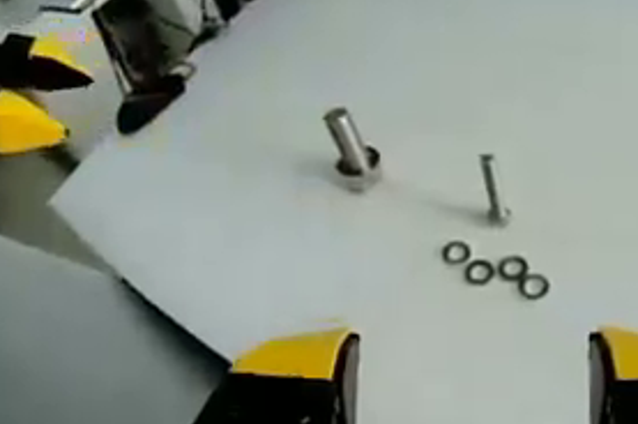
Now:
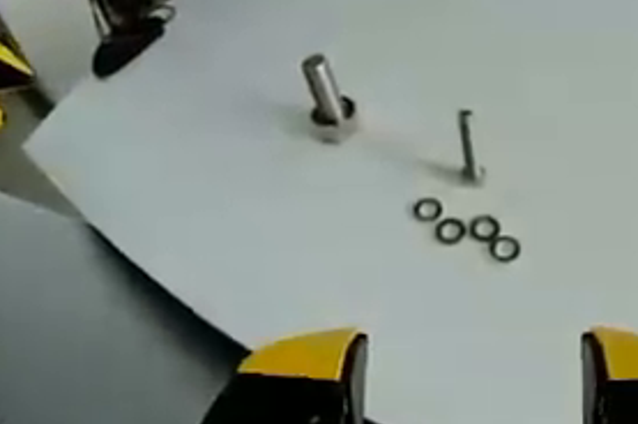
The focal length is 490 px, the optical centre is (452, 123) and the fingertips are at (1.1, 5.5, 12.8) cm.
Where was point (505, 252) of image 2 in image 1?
[534, 289]
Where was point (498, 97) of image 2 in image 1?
[518, 138]
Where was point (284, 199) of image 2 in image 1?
[313, 248]
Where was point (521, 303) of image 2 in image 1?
[549, 337]
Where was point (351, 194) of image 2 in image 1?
[378, 241]
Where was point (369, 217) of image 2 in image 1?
[397, 262]
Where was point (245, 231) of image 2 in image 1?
[276, 281]
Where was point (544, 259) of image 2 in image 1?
[572, 292]
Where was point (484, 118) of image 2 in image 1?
[506, 160]
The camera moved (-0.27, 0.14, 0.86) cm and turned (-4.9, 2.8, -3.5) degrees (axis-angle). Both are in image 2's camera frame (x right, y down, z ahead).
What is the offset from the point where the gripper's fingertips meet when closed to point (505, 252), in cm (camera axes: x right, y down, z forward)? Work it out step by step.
In image 1: (534, 289)
Lens distortion: small
With the camera's turn undone = (534, 289) rotated by (4.9, -2.8, 3.5) degrees = (499, 246)
Disparity in x = 499 - 505 = -6 px, too small to triangulate
Depth ~ 28.4 cm
Right of the camera ~ 3.2 cm
Down from the camera ~ 7.7 cm
Offset = (right, down, depth) - fingertips = (3.2, 7.7, 28.4) - (1.1, 5.5, 12.8) = (2.1, 2.2, 15.6) cm
Between the fingers? no
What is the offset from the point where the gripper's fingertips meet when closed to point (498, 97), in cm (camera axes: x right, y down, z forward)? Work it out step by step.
In image 1: (518, 138)
Lens distortion: small
With the camera's turn undone = (518, 138) rotated by (4.9, -2.8, 3.5) degrees = (494, 99)
Disparity in x = 494 - 498 = -4 px, too small to triangulate
Depth ~ 37.8 cm
Right of the camera = (x - centre x) * depth / focal length = (498 - 452) * 37.8 / 490 = 3.5 cm
Down from the camera = (y - centre y) * depth / focal length = (97 - 123) * 37.8 / 490 = -2.0 cm
Offset = (right, down, depth) - fingertips = (3.5, -2.0, 37.8) - (1.1, 5.5, 12.8) = (2.4, -7.5, 25.0) cm
Between the fingers? no
